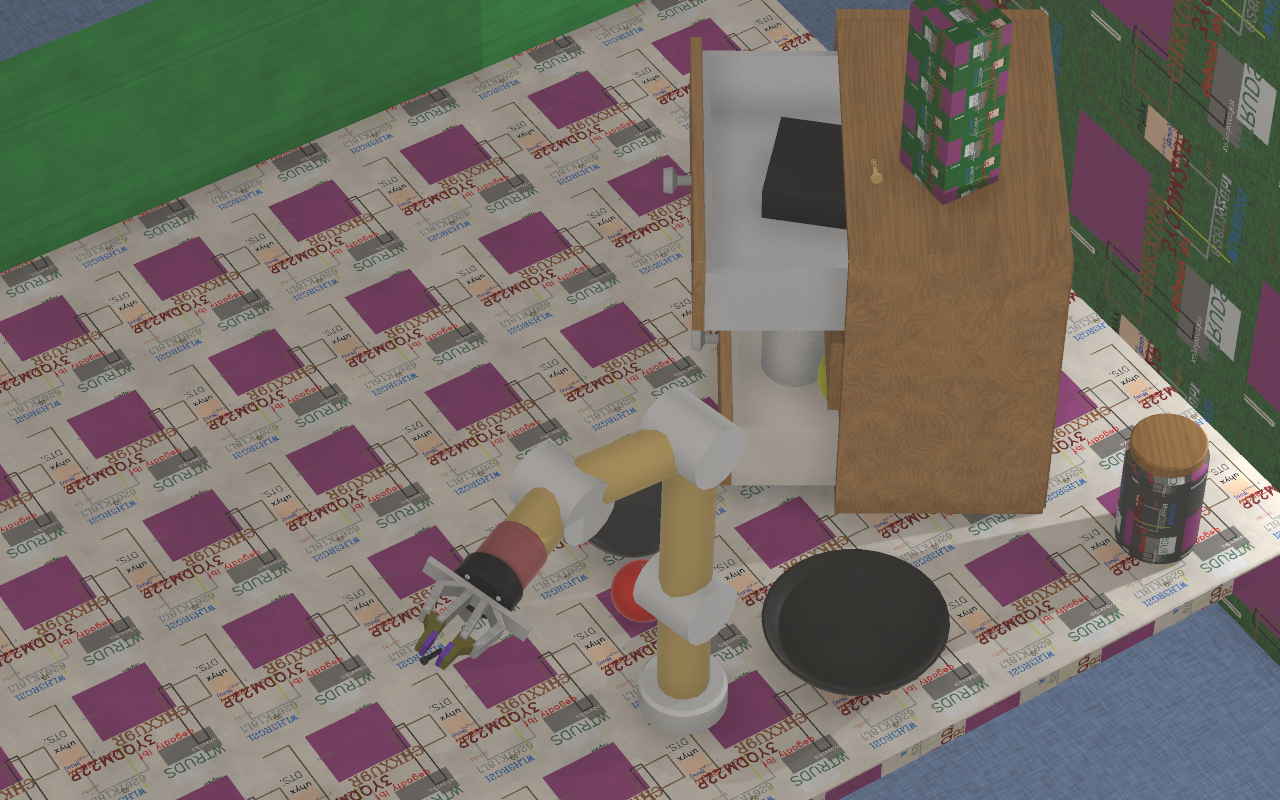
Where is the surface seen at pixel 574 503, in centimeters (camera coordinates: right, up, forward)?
(-5.9, -9.4, 362.2)

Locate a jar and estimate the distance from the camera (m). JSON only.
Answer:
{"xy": [1162, 489], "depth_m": 3.983}

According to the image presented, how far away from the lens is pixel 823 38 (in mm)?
5669

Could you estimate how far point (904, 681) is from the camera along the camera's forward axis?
3.90m

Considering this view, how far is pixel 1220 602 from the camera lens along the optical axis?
16.202 ft

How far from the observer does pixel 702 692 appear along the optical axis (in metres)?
3.91

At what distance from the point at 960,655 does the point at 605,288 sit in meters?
0.63

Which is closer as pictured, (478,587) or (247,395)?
(478,587)

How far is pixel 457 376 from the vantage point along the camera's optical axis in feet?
13.95

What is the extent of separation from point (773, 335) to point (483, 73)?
602mm

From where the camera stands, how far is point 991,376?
3970 mm

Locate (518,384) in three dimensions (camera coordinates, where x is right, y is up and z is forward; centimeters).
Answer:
(-12.9, 1.6, 424.3)

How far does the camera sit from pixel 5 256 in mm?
4345

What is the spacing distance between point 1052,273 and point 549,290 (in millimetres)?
688

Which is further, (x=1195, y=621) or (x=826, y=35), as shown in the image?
(x=826, y=35)

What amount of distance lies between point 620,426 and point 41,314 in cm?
64.7

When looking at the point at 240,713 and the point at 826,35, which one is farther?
the point at 826,35

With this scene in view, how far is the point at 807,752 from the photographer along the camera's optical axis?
3.90 meters
